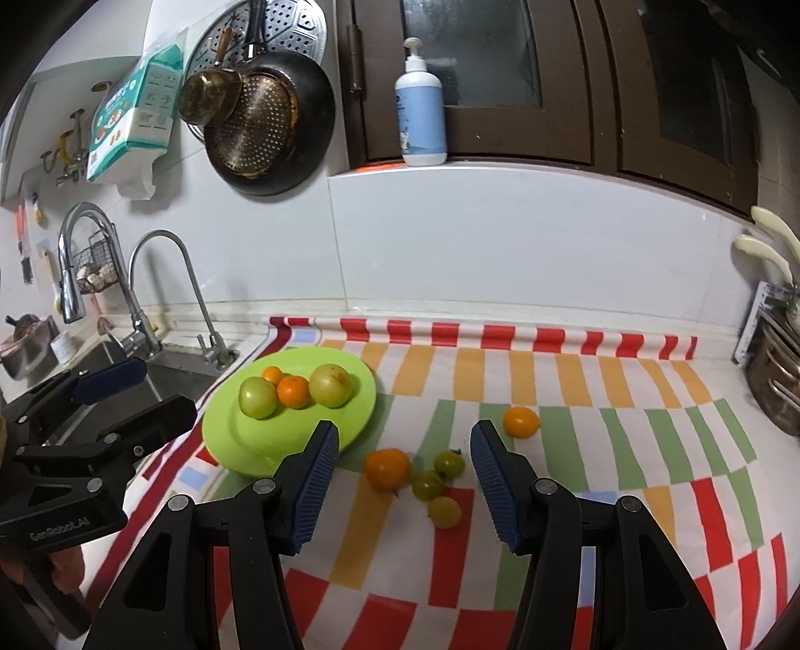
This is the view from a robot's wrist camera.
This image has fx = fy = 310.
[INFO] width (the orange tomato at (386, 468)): 0.041 metres.
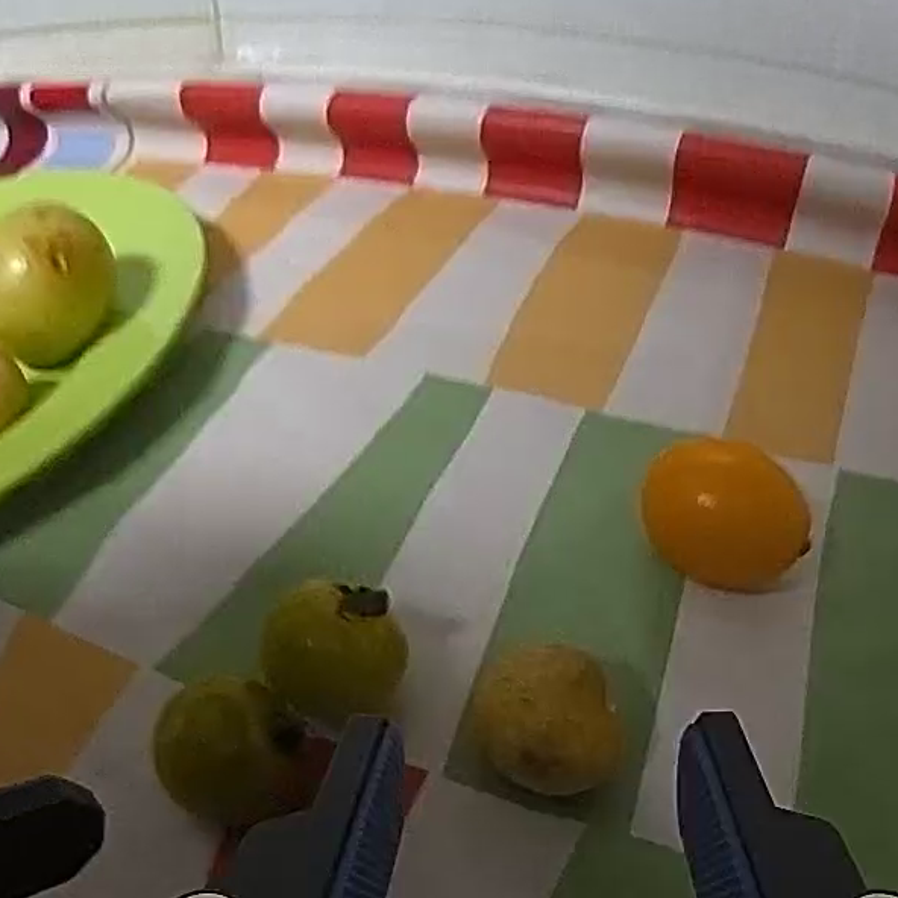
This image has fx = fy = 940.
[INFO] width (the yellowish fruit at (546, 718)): 0.029 metres.
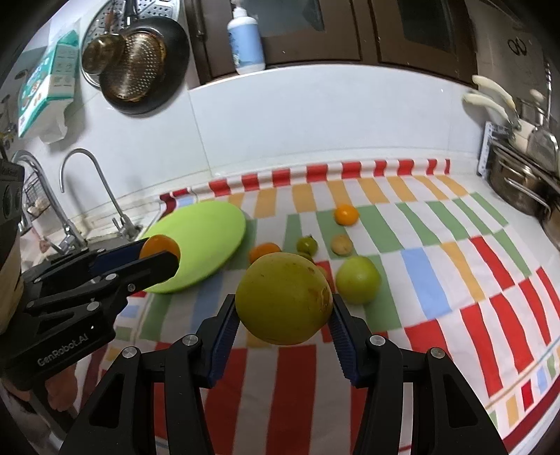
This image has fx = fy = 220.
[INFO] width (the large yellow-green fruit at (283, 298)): 0.045 metres.
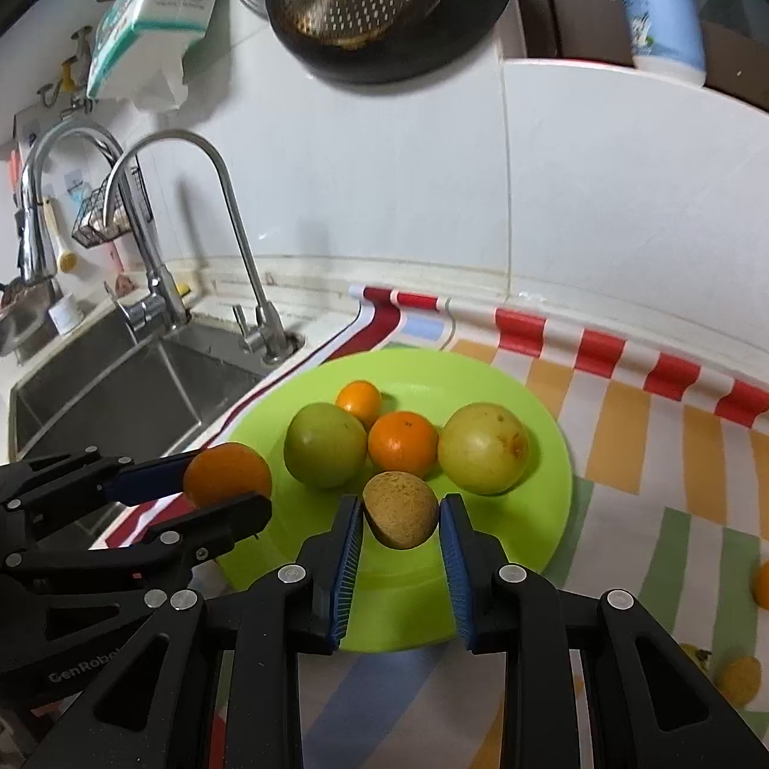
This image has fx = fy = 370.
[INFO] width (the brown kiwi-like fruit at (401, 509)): 0.024 metres.
